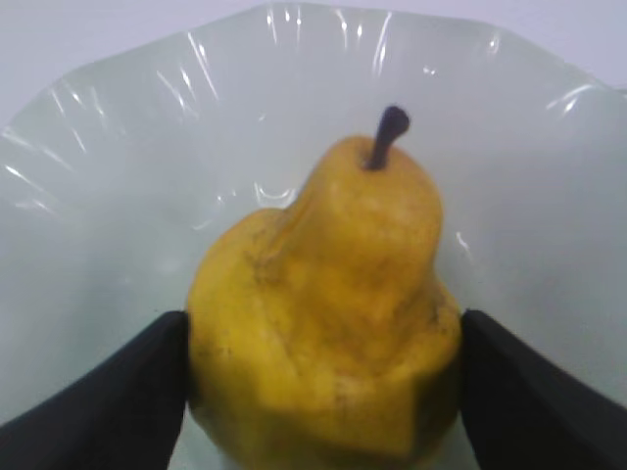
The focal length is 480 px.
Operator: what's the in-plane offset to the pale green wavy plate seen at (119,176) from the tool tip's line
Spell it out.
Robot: Seven centimetres to the left / three centimetres up.
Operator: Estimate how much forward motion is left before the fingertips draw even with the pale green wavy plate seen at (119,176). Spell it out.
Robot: Five centimetres.
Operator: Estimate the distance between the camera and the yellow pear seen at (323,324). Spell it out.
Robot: Nine centimetres.
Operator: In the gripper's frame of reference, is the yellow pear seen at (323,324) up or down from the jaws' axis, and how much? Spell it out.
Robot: Two centimetres up.
